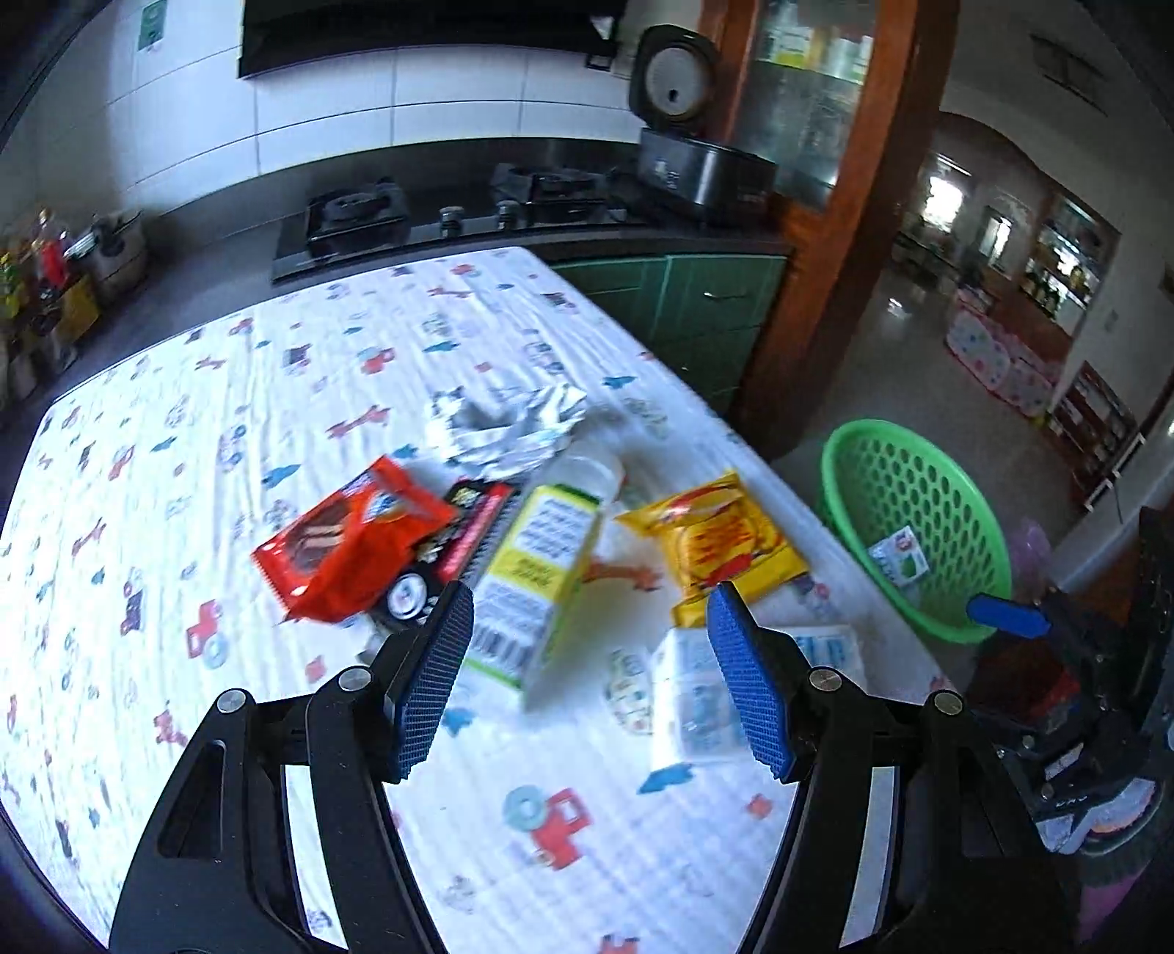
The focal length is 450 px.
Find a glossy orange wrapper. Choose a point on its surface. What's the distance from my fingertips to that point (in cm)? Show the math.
Where the fingertips would meet: pixel (589, 591), depth: about 13.1 cm
Glossy orange wrapper: pixel (711, 531), depth: about 23.8 cm
Forward = object depth - fingertip depth = 23.8 - 13.1 = 10.7 cm
Right of the fingertips: about 6.5 cm
Down from the fingertips: about -0.3 cm
Straight-line distance = sqrt(forward^2 + right^2 + down^2) = sqrt(10.7^2 + 6.5^2 + (-0.3)^2) = 12.5 cm
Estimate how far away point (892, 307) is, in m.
3.190
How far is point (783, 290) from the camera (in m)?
1.058
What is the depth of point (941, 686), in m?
0.217
